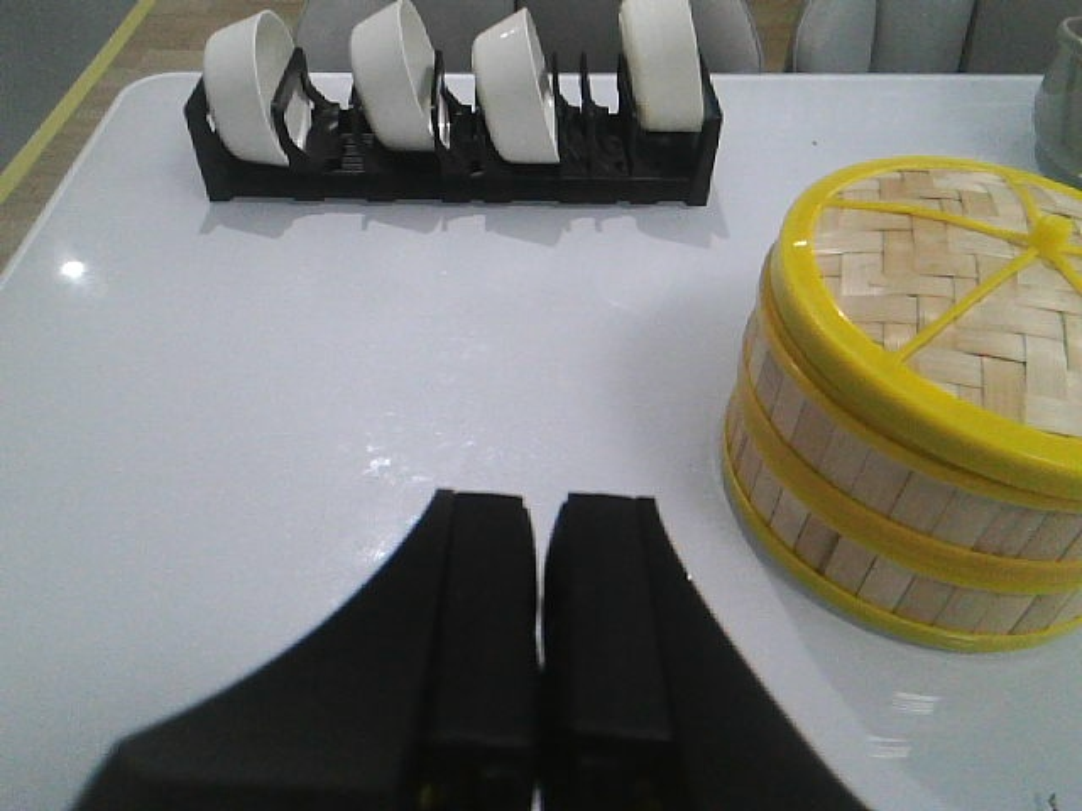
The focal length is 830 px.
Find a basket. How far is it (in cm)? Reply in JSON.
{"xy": [903, 443], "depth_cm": 34.0}
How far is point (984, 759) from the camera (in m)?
0.372
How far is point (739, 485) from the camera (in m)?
0.456
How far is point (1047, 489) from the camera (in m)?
0.320
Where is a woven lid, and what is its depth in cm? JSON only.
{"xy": [922, 283], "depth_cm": 36.6}
